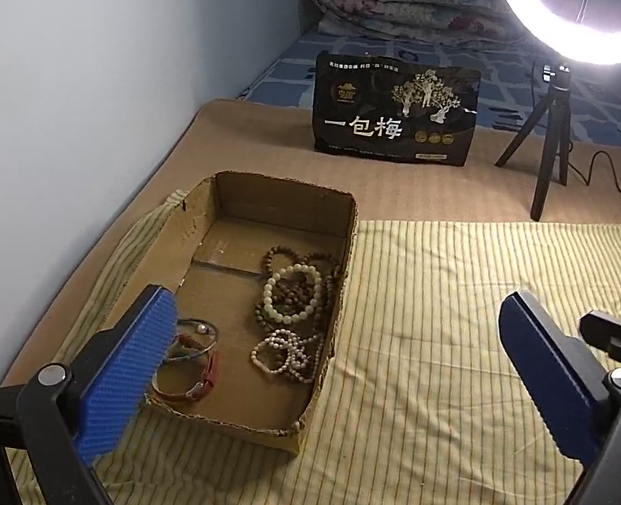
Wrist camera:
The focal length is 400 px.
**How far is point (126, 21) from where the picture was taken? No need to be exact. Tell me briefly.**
That's 41 centimeters.

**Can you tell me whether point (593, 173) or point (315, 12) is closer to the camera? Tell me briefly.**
Pretty sure it's point (593, 173).

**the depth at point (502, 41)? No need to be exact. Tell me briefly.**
About 102 centimeters.

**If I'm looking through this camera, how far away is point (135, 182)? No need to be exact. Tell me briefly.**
The camera is 52 centimeters from point (135, 182).

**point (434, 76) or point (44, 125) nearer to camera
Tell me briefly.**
Point (44, 125) sits closer.

